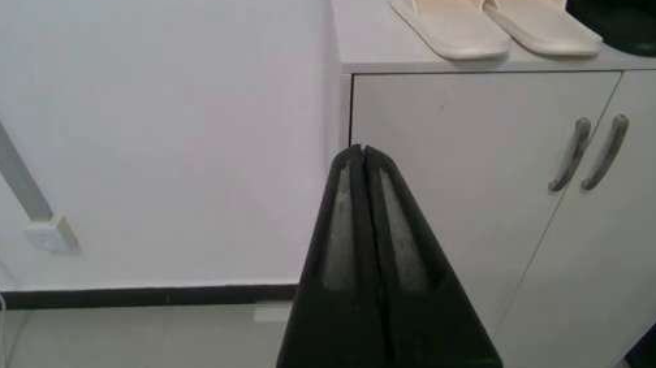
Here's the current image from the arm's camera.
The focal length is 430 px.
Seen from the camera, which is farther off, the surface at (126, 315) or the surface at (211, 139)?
The surface at (126, 315)
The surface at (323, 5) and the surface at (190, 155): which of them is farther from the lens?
The surface at (190, 155)
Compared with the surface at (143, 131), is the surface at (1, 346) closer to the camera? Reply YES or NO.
NO
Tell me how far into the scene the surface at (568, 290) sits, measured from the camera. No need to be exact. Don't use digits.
Sixty-six centimetres
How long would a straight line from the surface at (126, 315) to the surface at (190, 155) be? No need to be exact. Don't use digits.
Fifty-two centimetres
